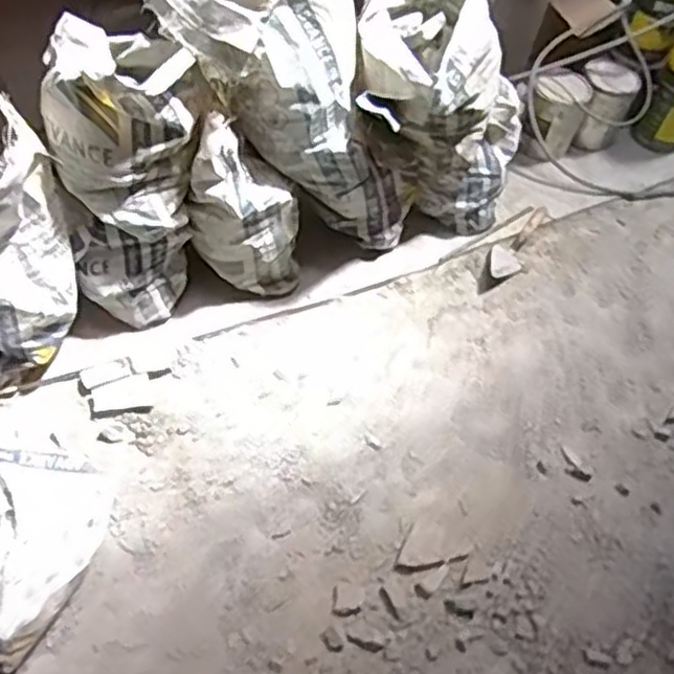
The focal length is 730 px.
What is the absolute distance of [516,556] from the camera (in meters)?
1.575

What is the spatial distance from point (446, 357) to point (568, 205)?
2.300ft

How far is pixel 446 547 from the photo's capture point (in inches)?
61.47

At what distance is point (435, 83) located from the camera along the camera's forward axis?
1498mm

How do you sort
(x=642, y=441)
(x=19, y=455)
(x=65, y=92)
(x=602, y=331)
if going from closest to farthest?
1. (x=65, y=92)
2. (x=19, y=455)
3. (x=642, y=441)
4. (x=602, y=331)

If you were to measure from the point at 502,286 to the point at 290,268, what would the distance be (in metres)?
0.594

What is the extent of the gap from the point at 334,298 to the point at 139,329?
0.506 metres

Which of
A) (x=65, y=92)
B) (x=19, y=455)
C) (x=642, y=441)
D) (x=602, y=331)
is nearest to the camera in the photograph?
(x=65, y=92)

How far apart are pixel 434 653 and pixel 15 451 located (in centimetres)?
95.1

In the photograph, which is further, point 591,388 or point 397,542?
point 591,388

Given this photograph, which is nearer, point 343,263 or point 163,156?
point 163,156

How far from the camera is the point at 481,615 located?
1498mm

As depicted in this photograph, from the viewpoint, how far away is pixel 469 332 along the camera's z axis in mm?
1917

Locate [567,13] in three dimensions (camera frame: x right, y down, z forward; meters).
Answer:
(0.729, -1.025, 2.338)

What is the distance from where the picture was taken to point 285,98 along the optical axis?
1.519m

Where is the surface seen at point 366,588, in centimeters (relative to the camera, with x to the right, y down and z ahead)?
(6.0, 51.2, 150.4)

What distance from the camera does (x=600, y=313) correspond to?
199.9cm

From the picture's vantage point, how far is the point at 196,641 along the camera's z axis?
4.669 ft

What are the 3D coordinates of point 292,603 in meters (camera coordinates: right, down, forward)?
(-0.090, 0.534, 1.478)

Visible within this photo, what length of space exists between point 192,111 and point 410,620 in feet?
3.698

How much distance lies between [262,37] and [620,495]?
1.251 metres

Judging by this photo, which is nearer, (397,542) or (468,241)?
(397,542)

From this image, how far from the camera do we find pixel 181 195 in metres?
1.614
